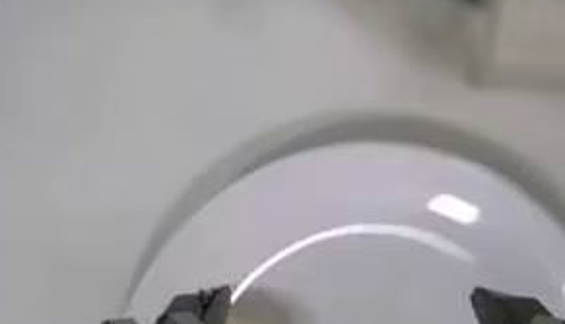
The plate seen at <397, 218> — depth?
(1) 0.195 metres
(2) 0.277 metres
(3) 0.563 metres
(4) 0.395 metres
4
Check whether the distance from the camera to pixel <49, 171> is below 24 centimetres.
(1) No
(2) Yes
1
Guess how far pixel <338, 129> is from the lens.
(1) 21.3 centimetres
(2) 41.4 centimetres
2
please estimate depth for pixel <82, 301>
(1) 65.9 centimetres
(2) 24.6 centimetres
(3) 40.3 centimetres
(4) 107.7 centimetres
3
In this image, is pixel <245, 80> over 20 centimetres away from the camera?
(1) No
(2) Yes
2
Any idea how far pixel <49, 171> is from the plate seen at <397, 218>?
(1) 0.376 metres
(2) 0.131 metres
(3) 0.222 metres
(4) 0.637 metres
3
